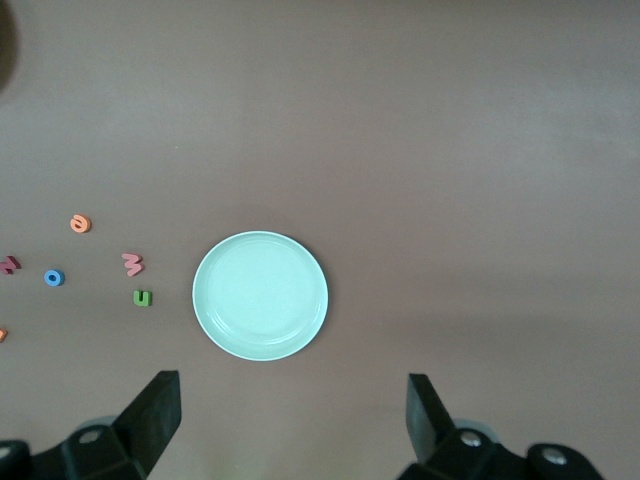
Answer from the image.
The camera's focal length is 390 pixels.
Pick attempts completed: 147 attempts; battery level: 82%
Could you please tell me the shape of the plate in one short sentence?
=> The plate is round.
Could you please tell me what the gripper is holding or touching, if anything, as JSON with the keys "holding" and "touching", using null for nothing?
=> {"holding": null, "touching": null}
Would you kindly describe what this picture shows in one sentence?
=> A pale turquoise plate lies on a plain greyish-brown surface with several small colourful letter- or number-shaped pieces to its left, and black gripper parts show at the bottom edge.
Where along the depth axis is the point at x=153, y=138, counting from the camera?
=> 21.8 inches.
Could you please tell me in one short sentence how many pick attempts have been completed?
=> 147 pick attempts have been completed.
